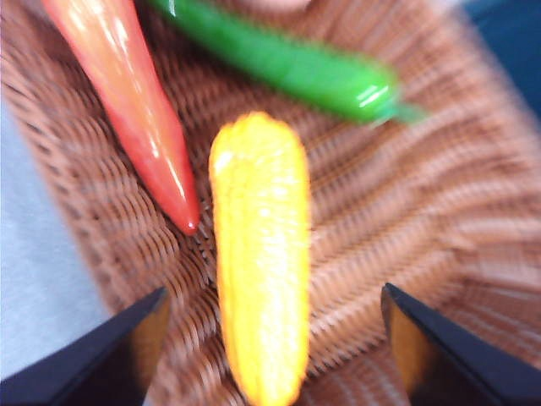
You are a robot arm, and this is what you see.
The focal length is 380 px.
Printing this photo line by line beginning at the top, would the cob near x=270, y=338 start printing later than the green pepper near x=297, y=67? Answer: yes
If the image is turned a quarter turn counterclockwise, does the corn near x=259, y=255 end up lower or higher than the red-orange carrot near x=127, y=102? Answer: higher
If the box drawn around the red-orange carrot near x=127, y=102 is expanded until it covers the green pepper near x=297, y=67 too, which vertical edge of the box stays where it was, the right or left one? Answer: left
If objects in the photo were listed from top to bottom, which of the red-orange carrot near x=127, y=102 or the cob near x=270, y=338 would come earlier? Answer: the red-orange carrot
